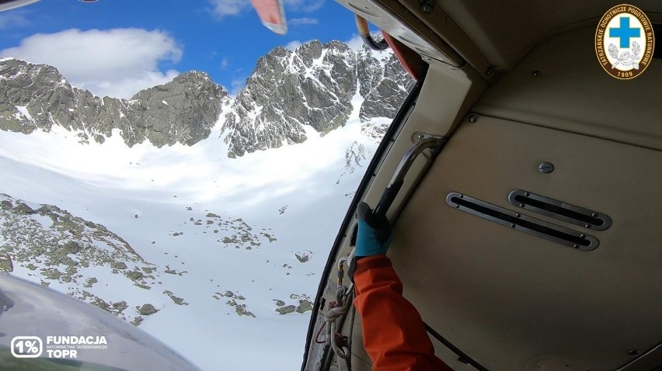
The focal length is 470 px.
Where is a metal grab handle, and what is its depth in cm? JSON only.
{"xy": [404, 170], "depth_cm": 108.3}
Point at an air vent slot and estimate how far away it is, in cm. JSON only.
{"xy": [522, 223], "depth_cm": 101.1}
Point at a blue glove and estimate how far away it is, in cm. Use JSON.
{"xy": [371, 232], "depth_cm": 119.3}
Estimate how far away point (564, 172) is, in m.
0.920
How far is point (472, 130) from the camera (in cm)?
99.7
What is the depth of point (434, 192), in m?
1.110
